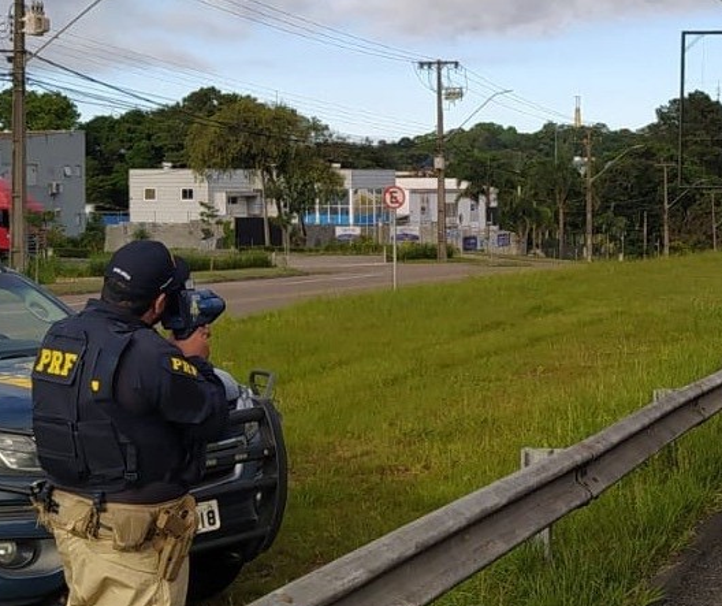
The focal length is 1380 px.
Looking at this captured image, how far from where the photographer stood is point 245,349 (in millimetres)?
19706

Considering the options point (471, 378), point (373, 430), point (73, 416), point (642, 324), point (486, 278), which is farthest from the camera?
point (486, 278)

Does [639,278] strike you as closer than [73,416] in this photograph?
No

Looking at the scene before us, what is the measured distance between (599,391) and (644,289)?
68.5 feet

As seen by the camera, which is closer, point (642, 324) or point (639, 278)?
point (642, 324)

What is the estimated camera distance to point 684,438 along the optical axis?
10.1 m

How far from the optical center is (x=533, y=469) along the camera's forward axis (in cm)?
622

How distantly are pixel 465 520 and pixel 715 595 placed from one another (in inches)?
81.3

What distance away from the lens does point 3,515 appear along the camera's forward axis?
18.2 ft

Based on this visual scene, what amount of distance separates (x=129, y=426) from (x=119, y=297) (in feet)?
1.29

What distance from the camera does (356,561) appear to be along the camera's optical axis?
4506 mm

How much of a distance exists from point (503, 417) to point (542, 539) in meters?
6.12

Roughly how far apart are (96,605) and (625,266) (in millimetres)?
44577

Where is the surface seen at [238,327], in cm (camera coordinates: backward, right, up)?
(-2383, -206, -41)

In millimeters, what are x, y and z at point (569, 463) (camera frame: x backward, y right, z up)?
(-6531, 994, -764)

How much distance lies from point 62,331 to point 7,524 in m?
1.50

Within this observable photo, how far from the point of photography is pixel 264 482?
252 inches

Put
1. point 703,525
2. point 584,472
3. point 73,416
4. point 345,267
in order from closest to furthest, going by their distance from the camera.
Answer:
point 73,416 → point 584,472 → point 703,525 → point 345,267

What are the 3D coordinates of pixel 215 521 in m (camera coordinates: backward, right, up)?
(-5.71, -0.58, -0.89)

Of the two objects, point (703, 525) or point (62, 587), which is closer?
point (62, 587)

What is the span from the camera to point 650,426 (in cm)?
809

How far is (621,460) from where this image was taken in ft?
24.7

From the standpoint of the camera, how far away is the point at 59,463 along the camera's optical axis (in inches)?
172
